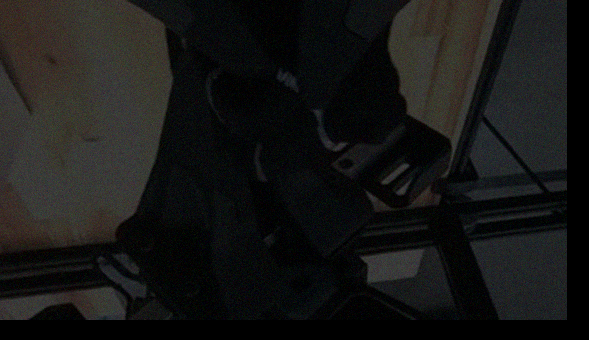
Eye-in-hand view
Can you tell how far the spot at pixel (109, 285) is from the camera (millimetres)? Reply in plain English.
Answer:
That's 659 mm.
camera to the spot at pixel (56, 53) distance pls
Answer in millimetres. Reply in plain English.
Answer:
The depth is 446 mm.
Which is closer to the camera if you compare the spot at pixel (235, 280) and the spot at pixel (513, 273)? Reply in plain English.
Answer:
I'd say the spot at pixel (235, 280).
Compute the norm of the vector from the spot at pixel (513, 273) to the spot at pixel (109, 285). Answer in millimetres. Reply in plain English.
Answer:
About 2268 mm.
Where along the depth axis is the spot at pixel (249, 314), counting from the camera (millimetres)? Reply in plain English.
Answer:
Approximately 151 mm.
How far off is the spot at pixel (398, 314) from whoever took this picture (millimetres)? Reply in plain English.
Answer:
Its depth is about 170 mm.
